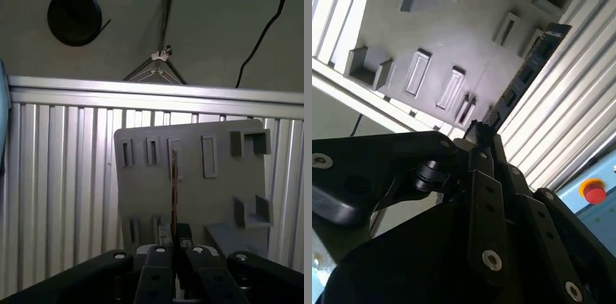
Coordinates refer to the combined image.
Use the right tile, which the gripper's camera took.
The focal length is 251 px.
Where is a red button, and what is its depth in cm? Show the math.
Location: (594, 192)
Edge pixels: (589, 184), (599, 203)
Apparent size = √((599 - 589)² + (203 - 184)²) = 21 px
Physical size ≈ 3.1 cm
Distance from the camera = focal length × physical size / apparent size = 251 × 3.1 / 21 = 37.1 cm
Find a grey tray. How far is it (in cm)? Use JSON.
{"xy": [433, 38], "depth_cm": 30.0}
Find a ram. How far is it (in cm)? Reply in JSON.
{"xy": [527, 70], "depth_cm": 14.5}
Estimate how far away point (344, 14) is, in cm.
29.6
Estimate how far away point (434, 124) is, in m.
0.364
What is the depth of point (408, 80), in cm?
31.9
